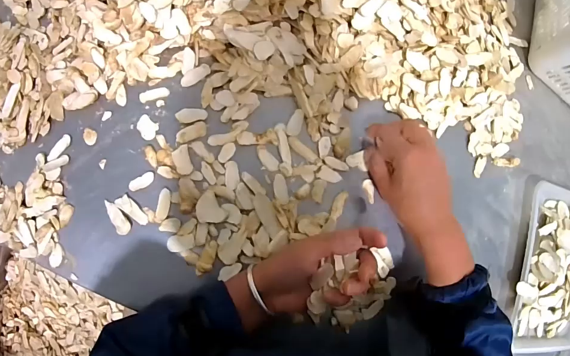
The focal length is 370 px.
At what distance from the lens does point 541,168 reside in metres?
0.49

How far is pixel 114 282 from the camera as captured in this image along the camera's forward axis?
39.4 cm

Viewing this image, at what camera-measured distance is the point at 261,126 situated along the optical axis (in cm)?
44.1

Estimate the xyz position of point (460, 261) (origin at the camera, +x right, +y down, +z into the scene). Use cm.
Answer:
(18.5, 8.7, 34.9)

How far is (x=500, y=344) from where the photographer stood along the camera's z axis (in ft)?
1.04

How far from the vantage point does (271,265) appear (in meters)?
0.35

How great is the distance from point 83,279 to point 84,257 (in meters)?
0.03

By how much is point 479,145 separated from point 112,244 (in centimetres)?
50.7

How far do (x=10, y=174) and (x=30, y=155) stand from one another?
43 millimetres

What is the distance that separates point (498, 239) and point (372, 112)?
26.5 cm

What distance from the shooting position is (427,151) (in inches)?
14.82

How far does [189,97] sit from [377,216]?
0.899 feet

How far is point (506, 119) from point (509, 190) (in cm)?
11.0

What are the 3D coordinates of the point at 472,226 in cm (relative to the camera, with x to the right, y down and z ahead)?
(26.5, 6.8, 47.1)

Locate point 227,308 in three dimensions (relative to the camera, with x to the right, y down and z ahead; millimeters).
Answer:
(-59, 133, 356)

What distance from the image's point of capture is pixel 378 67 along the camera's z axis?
17.40 inches

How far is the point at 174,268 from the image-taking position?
40.5 cm

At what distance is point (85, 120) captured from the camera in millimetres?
417
